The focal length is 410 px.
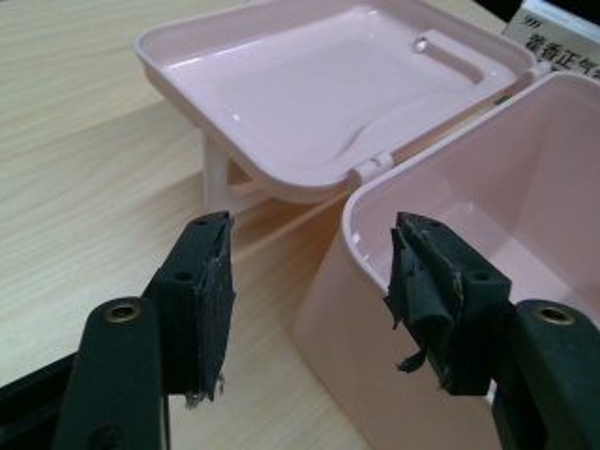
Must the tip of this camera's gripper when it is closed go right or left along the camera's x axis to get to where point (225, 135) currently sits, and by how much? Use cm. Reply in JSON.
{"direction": "left", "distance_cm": 3.8}

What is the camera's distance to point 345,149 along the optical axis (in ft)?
0.699

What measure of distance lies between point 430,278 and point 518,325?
0.022m

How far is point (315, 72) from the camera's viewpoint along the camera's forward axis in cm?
26.2

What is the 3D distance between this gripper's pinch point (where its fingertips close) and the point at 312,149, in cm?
11.2

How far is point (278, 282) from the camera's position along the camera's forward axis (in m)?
0.277

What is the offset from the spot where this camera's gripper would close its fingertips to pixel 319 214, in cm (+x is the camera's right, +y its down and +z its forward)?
(1.0, -1.4, 20.3)

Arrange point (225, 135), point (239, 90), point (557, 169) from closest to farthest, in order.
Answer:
point (225, 135), point (239, 90), point (557, 169)

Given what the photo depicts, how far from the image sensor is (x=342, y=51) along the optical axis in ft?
0.929

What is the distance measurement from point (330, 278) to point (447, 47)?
207mm

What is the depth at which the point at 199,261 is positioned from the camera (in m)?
0.081

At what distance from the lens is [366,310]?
167mm

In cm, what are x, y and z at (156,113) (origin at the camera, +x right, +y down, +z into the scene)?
(-12.1, -9.4, 33.6)

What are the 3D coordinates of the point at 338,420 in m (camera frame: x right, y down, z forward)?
(0.022, 0.114, 0.237)

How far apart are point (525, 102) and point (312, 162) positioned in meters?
0.134

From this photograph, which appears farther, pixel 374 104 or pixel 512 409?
pixel 374 104

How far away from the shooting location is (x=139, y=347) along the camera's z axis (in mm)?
61

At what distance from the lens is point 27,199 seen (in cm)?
26.8

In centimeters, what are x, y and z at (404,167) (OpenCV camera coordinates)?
(4.4, -2.4, 17.6)

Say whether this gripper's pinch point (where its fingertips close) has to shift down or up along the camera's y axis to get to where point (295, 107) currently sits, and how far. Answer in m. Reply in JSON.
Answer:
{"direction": "up", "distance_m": 0.074}

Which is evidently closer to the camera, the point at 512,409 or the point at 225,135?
the point at 512,409

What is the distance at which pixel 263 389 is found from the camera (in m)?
0.237

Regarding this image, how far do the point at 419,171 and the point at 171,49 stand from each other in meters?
0.159

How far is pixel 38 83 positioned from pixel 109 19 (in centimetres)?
11.2

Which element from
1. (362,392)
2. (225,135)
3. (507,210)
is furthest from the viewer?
(507,210)

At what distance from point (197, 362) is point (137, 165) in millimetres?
259

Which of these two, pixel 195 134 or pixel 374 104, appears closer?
pixel 374 104
